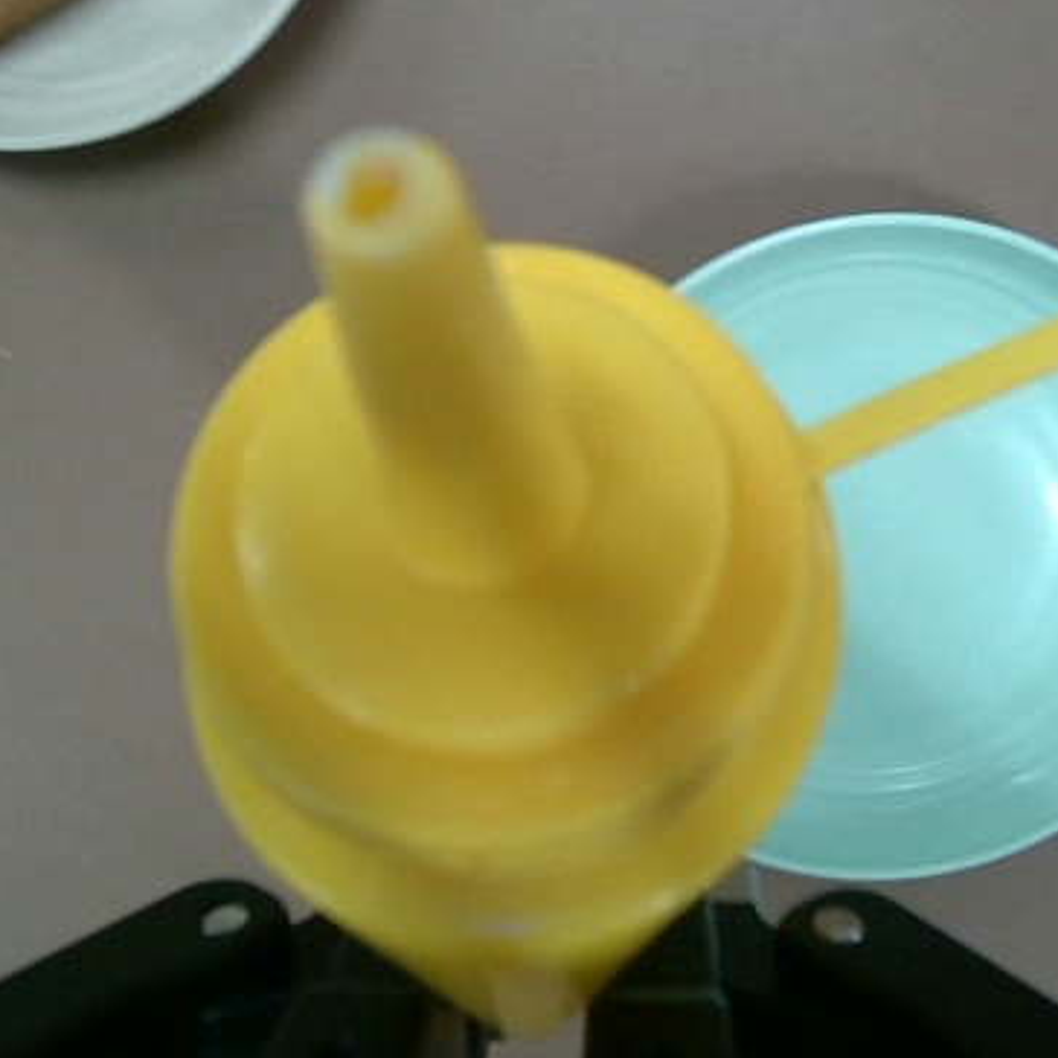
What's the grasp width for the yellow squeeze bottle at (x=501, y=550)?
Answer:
5.1 cm
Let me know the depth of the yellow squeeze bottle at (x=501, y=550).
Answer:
Maybe 7.0 cm.
